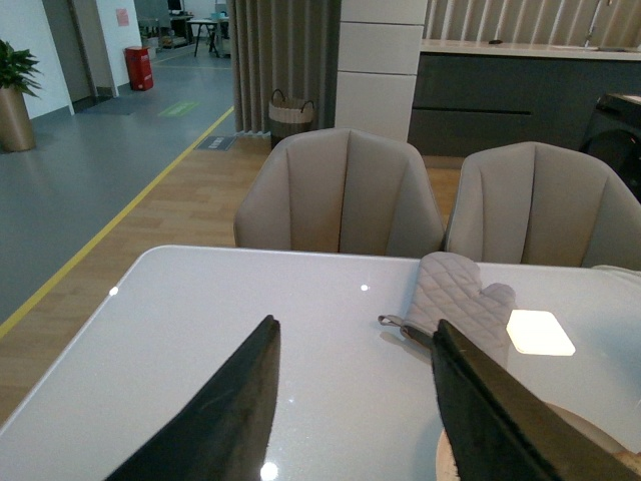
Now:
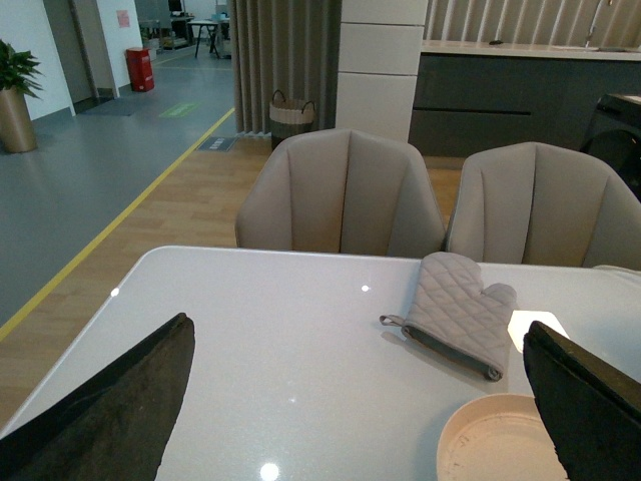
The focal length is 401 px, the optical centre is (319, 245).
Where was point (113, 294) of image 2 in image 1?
[112, 293]
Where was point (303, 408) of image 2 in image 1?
[302, 408]
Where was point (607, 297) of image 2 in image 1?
[606, 297]
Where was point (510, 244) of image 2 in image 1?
[509, 243]
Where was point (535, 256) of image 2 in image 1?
[534, 256]
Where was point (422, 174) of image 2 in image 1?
[421, 174]
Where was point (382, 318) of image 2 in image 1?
[380, 318]
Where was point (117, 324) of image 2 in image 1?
[115, 323]
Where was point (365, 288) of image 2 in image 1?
[364, 287]
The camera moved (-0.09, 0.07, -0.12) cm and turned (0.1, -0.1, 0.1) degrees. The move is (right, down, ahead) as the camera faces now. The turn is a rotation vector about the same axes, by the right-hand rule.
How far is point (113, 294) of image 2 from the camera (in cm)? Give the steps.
Match in image 1: (112, 293)
Lens distortion: small
With the camera's turn undone = (112, 293) rotated by (-0.1, 0.1, -0.1) degrees = (113, 294)
Disparity in x = 113 − 113 = 0 px, too small to triangulate
Depth ≈ 66.8 cm
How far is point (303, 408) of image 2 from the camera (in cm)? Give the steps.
Match in image 1: (302, 408)
Lens distortion: small
With the camera's turn undone = (302, 408) rotated by (-0.1, 0.1, -0.1) degrees = (303, 409)
Disparity in y = 409 − 408 = 1 px, too small to triangulate
Depth ≈ 48.0 cm
